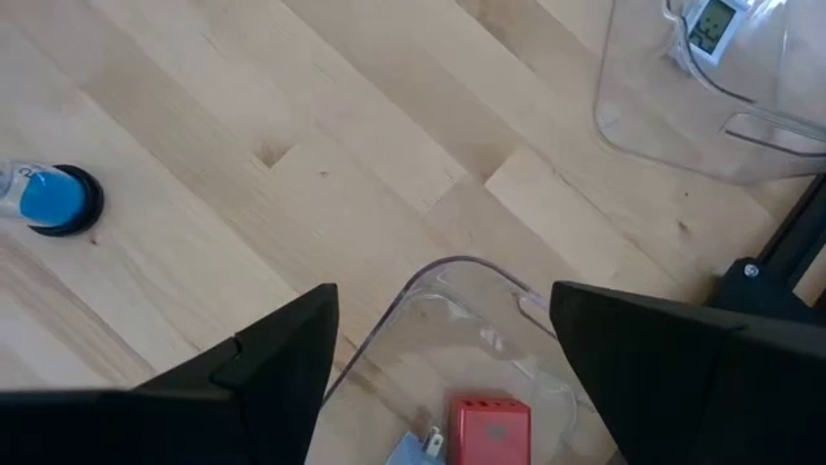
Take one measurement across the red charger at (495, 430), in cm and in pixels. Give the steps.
Physical size ~ 4.9 cm
Edges: (449, 430), (529, 430)
Size in pixels = 529 - 449 = 80 px
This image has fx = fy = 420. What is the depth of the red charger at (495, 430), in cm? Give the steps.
Depth = focal length * physical size / size in pixels = 420 * 4.9 / 80 = 25.7 cm
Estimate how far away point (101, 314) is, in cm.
26.4
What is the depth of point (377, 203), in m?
0.292
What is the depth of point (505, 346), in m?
0.288
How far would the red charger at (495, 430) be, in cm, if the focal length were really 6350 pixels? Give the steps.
Depth = focal length * physical size / size in pixels = 6350 * 4.9 / 80 = 388.9 cm
